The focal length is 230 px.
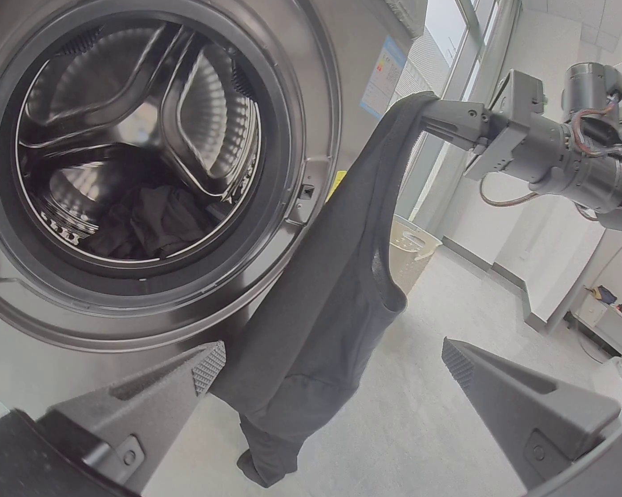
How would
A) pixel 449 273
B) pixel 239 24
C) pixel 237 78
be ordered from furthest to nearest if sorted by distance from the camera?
pixel 449 273
pixel 237 78
pixel 239 24

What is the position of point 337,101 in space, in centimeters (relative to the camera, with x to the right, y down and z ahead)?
(3.1, -18.2, 25.0)

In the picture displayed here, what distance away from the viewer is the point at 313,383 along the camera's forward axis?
0.842ft

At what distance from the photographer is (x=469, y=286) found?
1478 mm

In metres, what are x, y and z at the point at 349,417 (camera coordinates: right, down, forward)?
(0.088, 0.422, 0.501)

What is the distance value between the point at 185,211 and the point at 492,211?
2.382m

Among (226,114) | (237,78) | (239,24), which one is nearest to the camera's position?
(239,24)

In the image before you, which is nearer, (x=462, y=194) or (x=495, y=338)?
(x=495, y=338)

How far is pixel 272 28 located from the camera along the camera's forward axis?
161 millimetres

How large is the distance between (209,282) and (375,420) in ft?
1.756

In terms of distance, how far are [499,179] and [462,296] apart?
4.146ft

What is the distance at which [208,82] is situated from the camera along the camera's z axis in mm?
387

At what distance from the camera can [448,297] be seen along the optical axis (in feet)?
4.037

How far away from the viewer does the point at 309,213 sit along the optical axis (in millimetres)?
339

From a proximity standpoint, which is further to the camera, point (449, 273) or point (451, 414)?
point (449, 273)

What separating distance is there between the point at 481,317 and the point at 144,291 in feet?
4.987

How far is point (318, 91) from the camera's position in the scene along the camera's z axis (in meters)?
0.231

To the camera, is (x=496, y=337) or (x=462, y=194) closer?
(x=496, y=337)

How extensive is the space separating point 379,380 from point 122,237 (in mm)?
711

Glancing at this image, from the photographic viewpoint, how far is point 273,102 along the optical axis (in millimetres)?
208

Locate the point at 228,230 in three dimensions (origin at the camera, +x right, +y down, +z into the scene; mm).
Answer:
(-124, -26, 335)

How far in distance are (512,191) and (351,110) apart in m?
2.237

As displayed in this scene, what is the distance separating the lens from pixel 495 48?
47.30 inches
